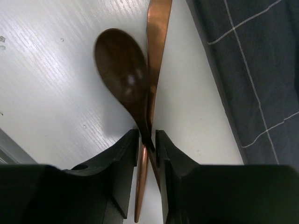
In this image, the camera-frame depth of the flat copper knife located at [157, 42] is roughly 12.2 cm.
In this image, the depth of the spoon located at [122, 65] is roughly 11.9 cm.
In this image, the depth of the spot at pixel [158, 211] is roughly 18.9 cm.
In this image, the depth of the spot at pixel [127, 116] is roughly 14.3 cm.
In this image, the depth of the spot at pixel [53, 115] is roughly 13.5 cm.
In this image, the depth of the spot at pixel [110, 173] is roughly 7.1 cm.
